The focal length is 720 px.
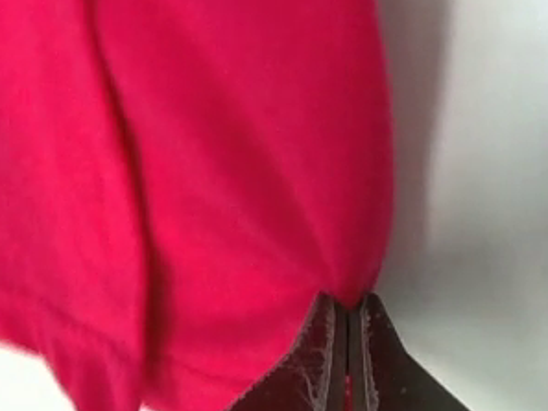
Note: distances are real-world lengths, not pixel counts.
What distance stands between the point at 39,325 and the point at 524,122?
184 millimetres

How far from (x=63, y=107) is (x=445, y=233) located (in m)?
0.11

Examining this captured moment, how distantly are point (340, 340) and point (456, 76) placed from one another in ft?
0.16

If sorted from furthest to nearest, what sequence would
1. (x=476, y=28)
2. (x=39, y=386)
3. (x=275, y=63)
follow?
(x=39, y=386) > (x=275, y=63) > (x=476, y=28)

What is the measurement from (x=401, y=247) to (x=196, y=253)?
0.06 meters

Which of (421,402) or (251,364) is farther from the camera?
(251,364)

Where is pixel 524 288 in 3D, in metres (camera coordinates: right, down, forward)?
(0.045, 0.015, 0.125)

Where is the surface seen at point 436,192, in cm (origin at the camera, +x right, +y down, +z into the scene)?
(3.0, -0.2, 13.0)

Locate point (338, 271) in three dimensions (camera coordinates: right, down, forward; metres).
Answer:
(0.013, 0.013, 0.140)

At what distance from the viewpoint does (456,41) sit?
11.7 cm

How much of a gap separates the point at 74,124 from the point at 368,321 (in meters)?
0.10

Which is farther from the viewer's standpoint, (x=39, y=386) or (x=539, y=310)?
(x=39, y=386)

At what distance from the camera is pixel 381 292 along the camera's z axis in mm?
148

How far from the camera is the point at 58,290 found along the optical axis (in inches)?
9.05

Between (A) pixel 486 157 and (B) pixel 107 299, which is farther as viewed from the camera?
(B) pixel 107 299

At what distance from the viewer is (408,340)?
14.7 centimetres

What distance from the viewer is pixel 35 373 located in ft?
0.88

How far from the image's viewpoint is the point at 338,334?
0.12m

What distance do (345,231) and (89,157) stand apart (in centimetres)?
8.3

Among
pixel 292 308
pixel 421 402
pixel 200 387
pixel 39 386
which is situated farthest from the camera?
pixel 39 386

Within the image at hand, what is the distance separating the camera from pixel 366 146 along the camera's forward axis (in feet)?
0.43

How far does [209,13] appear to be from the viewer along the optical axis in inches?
5.64

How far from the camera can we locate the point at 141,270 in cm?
19.2
